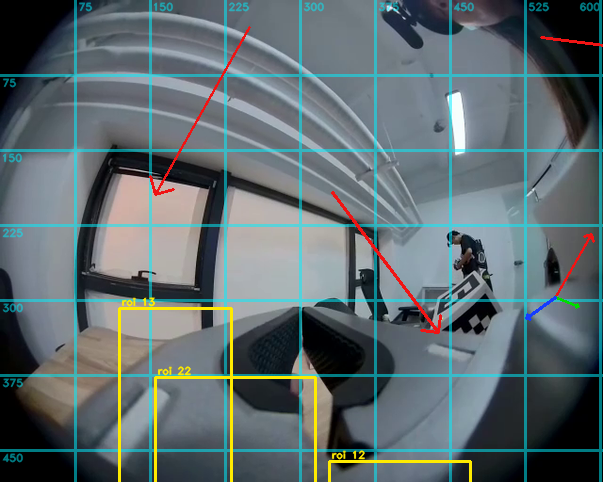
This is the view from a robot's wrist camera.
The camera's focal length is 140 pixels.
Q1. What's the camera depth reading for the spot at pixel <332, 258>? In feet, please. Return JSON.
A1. {"result_ft": 5.7}

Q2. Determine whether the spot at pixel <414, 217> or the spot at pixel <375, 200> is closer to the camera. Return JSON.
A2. {"result": "spot at pixel <375, 200>"}

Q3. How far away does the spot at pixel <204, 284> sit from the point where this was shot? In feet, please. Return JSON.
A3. {"result_ft": 2.6}

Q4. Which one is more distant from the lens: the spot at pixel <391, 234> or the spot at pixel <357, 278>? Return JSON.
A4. {"result": "spot at pixel <391, 234>"}

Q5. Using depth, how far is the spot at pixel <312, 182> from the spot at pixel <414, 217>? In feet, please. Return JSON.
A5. {"result_ft": 8.2}

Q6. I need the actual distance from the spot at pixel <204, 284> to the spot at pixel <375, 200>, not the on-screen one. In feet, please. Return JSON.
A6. {"result_ft": 7.0}

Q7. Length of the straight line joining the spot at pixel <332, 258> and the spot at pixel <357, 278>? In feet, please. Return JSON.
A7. {"result_ft": 2.0}

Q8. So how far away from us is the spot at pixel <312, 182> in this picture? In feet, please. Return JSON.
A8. {"result_ft": 3.9}

